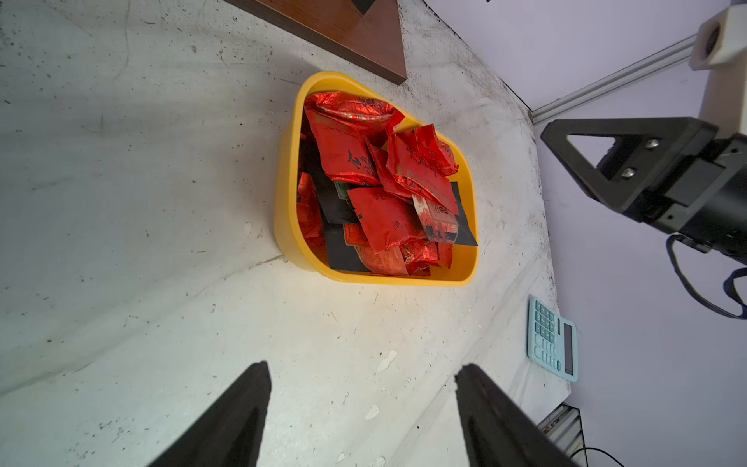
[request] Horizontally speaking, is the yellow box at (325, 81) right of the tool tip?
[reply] no
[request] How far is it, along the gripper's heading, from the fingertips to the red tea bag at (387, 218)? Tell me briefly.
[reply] Roughly 14.4 centimetres ahead of the tips.
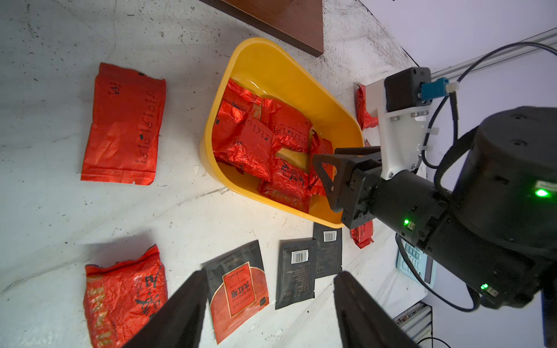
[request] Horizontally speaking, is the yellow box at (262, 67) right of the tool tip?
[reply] no
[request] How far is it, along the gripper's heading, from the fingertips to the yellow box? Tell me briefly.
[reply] Roughly 20.7 centimetres ahead of the tips.
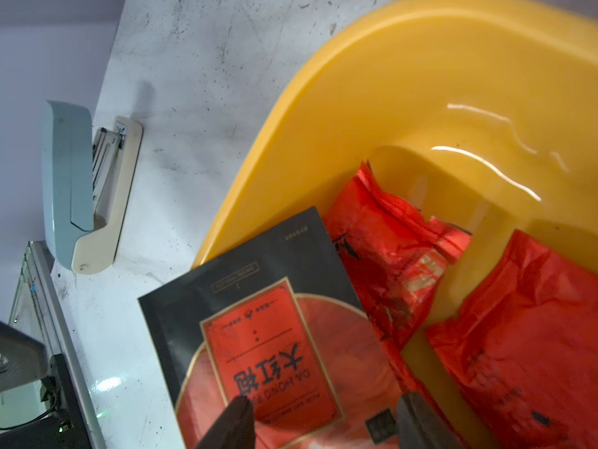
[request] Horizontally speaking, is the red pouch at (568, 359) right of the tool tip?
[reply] yes
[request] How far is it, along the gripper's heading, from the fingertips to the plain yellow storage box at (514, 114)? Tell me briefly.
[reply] Roughly 3.0 centimetres ahead of the tips.
